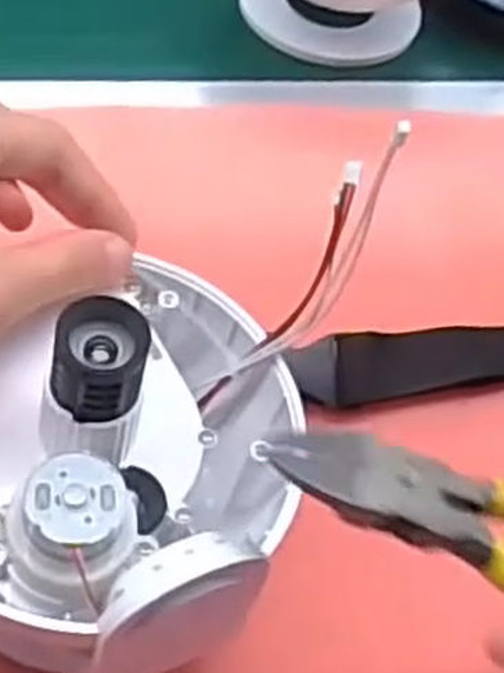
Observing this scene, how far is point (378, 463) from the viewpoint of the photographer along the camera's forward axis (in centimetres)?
23.7

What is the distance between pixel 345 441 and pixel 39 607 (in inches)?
3.32

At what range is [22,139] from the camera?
27.6 centimetres

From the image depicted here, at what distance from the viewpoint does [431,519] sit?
233mm

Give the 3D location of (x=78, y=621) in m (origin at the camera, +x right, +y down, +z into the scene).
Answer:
(-0.042, 0.068, 0.247)

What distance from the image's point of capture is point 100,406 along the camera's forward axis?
25.7cm

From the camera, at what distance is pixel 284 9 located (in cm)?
52.9

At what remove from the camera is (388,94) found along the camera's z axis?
563mm

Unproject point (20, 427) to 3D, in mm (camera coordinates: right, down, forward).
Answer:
(-64, 25, 282)

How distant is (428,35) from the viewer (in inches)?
21.34

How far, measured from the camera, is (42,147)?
0.930 ft

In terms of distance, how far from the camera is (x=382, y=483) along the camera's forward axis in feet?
0.767

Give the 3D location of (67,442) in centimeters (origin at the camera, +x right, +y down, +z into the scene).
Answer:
(-5.0, 2.9, 27.8)
